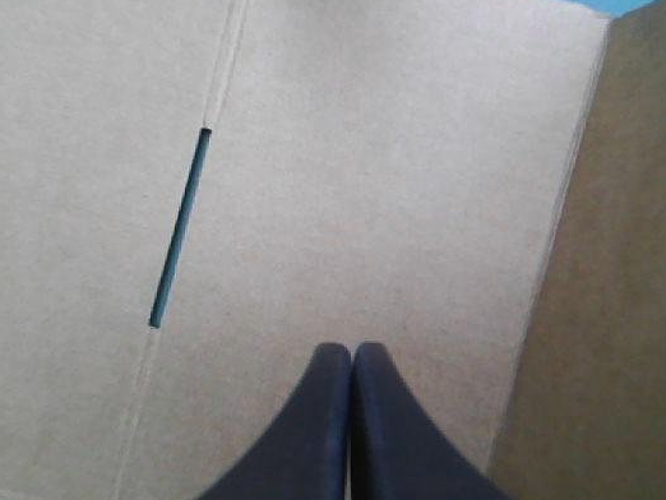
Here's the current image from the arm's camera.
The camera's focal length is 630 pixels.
For my depth test, please say which of the raised wall located at (652,330) and pixel (54,449) is the farther object. Pixel (54,449).
Please report how much more distance separates the camera from pixel (157,285) than from pixel (662,371). 66 mm.
Estimate the camera's range to pixel (283,484). 75 mm.
What's the distance to pixel (96,40) from the camera position? 188 mm.
